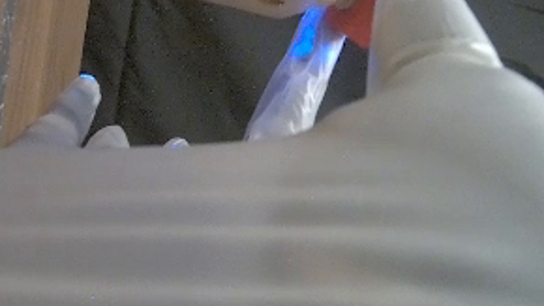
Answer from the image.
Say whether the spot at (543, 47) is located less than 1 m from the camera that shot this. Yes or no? Yes.
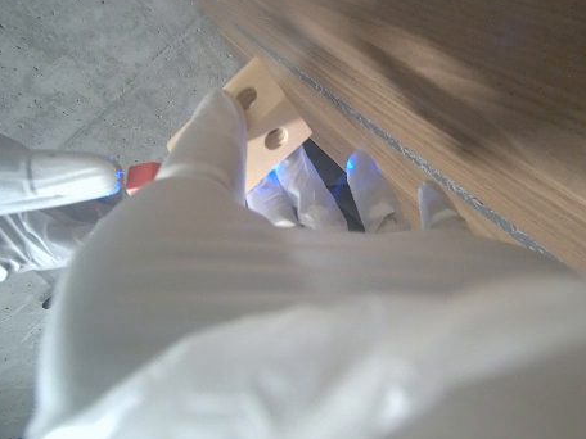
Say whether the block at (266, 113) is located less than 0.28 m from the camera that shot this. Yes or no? Yes.
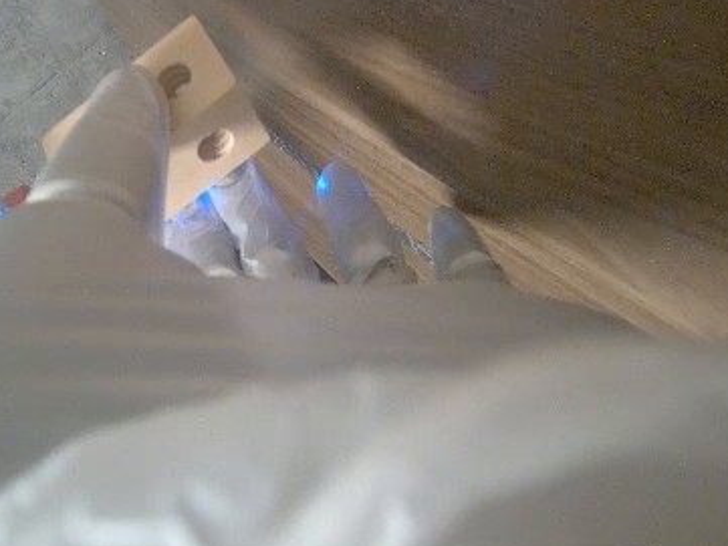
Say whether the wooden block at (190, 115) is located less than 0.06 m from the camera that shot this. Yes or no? No.
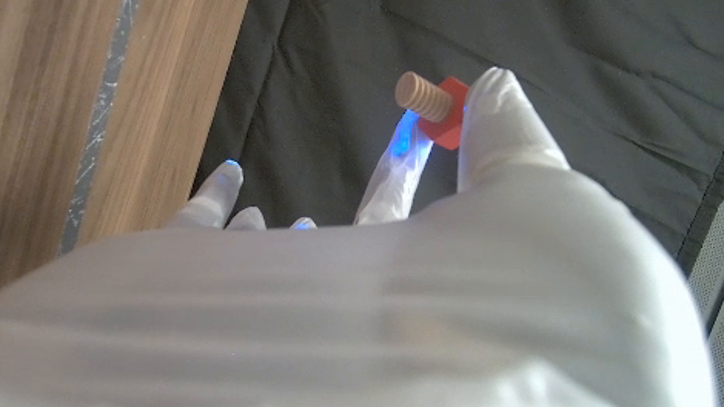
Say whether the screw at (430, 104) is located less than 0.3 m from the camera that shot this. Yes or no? Yes.
